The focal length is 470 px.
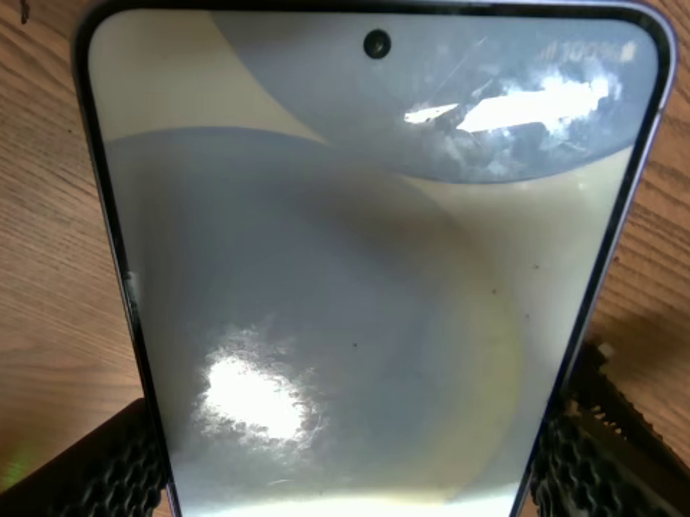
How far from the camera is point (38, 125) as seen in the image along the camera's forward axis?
186mm

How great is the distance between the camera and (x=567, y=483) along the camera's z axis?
7.6 centimetres

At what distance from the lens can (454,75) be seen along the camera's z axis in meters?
0.058

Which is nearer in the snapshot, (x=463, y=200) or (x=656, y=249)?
(x=463, y=200)

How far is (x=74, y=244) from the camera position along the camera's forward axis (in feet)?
0.715

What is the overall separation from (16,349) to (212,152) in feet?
0.854

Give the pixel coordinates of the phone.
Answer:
(358, 273)

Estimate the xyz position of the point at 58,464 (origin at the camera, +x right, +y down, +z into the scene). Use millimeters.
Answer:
(-40, 29, 63)

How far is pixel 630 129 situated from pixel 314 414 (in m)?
0.068

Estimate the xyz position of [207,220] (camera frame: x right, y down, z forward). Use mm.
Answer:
(-20, -6, 67)

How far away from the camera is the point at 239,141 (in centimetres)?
6.2

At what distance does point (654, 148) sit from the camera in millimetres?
216

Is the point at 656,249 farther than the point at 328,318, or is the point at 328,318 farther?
the point at 656,249

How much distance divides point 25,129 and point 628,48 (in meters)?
0.212

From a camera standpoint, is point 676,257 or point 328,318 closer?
point 328,318

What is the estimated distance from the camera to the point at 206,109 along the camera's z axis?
60mm

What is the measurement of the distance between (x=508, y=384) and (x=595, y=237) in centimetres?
3.0

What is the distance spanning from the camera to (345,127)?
61mm
